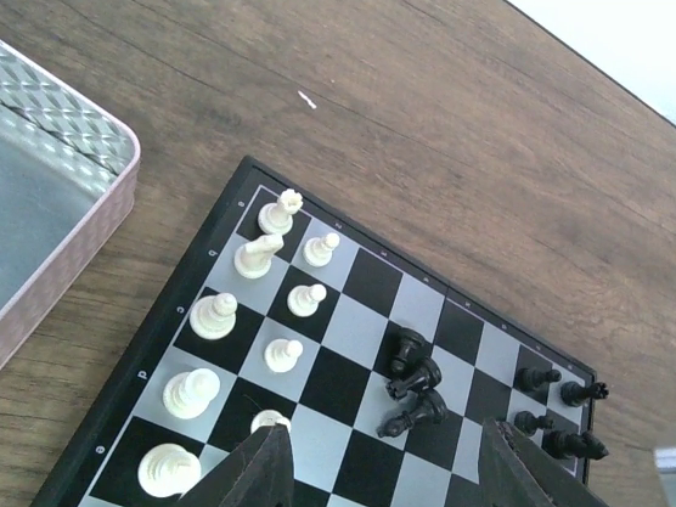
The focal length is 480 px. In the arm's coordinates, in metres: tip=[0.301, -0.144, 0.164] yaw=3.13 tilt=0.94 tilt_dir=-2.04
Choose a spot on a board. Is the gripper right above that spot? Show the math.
Board: pixel (372, 496)
Where the gripper would land: (216, 460)
Error right in the picture ≈ 0.072 m
Error up in the picture ≈ -0.017 m
Picture right, in the arm's axes = (cos(yaw), sin(yaw)) = (cos(3.13), sin(3.13)) = (-1.000, 0.012)
Picture up, in the arm's axes = (-sin(yaw), cos(yaw)) = (-0.012, -1.000)
Move = error right × picture right + error up × picture up = 0.072 × (-1.000, 0.012) + (-0.017) × (-0.012, -1.000) = (-0.072, 0.018) m
Goal = tip + move = (0.301, -0.144) + (-0.072, 0.018) = (0.229, -0.126) m
Length of the move = √((-0.072)² + 0.018²) = 0.074 m
Lined up (within 0.02 m)? 0.074 ≥ 0.02, so no
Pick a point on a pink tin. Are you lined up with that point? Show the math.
Pink tin: pixel (65, 158)
Where the gripper would land: (216, 460)
Error right in the picture ≈ -0.088 m
Error up in the picture ≈ 0.132 m
Picture right, in the arm's axes = (cos(yaw), sin(yaw)) = (cos(3.13), sin(3.13)) = (-1.000, 0.012)
Picture up, in the arm's axes = (-sin(yaw), cos(yaw)) = (-0.012, -1.000)
Move = error right × picture right + error up × picture up = -0.088 × (-1.000, 0.012) + 0.132 × (-0.012, -1.000) = (0.086, -0.133) m
Goal = tip + move = (0.301, -0.144) + (0.086, -0.133) = (0.387, -0.277) m
Length of the move = √(0.086² + (-0.133)²) = 0.158 m
Lined up (within 0.02 m)? 0.158 ≥ 0.02, so no
